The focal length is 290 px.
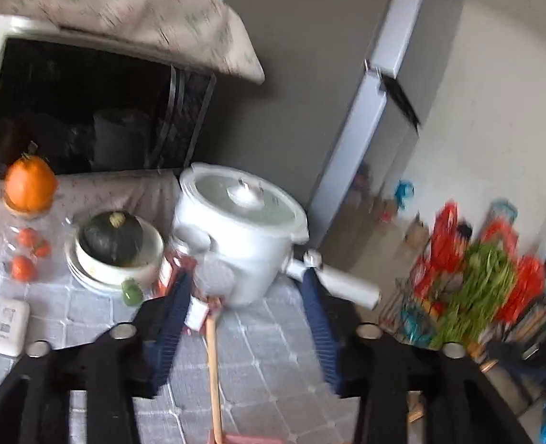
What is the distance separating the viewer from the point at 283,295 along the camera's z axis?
608 mm

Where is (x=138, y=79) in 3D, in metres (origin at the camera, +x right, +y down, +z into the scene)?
(-0.238, -0.254, 0.443)

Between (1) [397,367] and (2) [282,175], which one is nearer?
(1) [397,367]

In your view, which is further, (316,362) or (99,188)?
(99,188)

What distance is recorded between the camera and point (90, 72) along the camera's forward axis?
36.3 cm

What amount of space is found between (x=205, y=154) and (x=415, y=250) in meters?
2.180

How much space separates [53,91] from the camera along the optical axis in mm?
332

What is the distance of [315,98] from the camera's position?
64.9 centimetres

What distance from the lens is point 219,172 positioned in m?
0.577

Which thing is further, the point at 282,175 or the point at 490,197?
the point at 490,197

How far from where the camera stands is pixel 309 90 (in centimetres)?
65.3

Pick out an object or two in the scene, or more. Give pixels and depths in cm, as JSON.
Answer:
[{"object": "grey checked tablecloth", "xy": [249, 369], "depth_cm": 41.5}, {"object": "white pot", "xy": [239, 235], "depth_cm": 43.6}]

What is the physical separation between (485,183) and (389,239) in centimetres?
109.2

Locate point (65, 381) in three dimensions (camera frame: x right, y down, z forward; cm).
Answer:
(-5.7, 4.7, 5.9)

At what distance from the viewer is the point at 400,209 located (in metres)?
2.665

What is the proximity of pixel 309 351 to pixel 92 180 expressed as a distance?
1.767 ft

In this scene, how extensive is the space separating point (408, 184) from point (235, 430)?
106.08 inches

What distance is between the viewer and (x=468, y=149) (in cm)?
222.2
